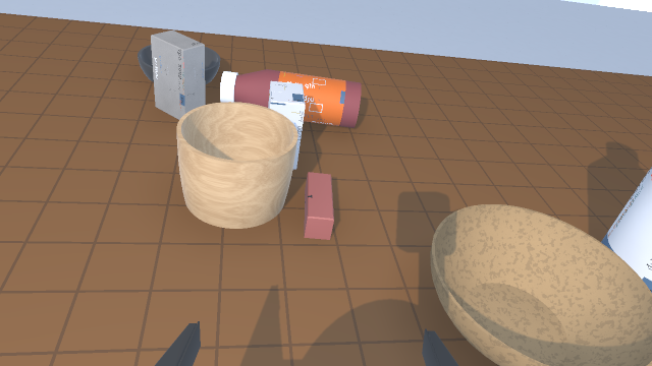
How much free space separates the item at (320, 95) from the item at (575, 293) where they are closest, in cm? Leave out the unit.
16.8

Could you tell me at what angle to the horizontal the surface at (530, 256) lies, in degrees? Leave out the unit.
49

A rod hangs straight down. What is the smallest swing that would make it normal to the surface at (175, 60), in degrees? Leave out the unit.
90

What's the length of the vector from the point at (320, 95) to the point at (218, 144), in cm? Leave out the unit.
11.9

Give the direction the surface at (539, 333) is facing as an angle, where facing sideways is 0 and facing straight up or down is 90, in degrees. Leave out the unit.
90

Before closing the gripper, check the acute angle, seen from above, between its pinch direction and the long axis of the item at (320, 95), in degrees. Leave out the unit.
0

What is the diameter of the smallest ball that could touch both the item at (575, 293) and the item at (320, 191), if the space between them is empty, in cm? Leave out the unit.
7.0

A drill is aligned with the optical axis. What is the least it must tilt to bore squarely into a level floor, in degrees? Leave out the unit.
55

